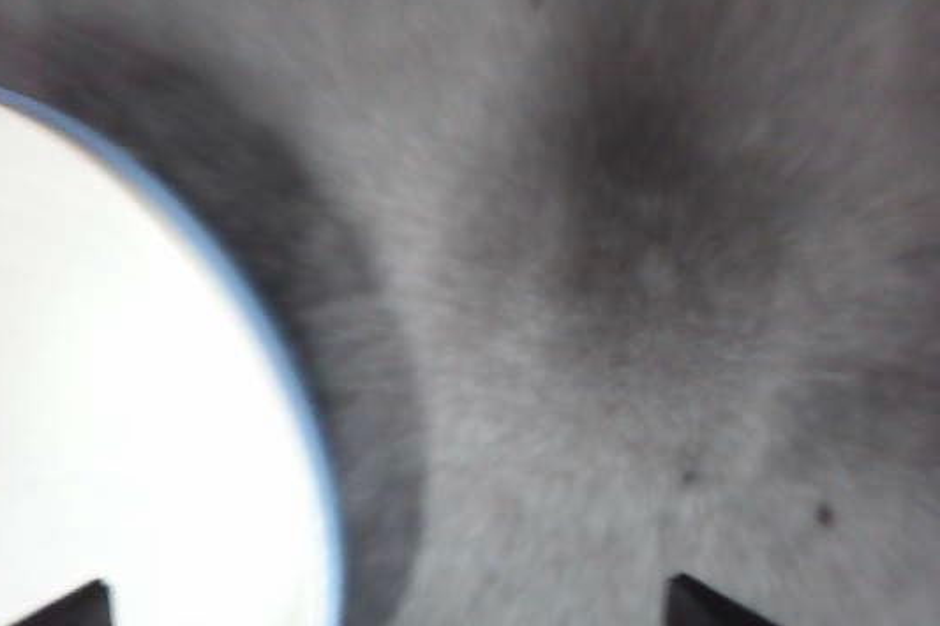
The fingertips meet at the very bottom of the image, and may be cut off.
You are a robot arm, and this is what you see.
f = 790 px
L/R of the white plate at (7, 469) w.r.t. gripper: left
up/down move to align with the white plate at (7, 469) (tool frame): 28 mm down
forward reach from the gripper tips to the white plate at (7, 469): 107 mm
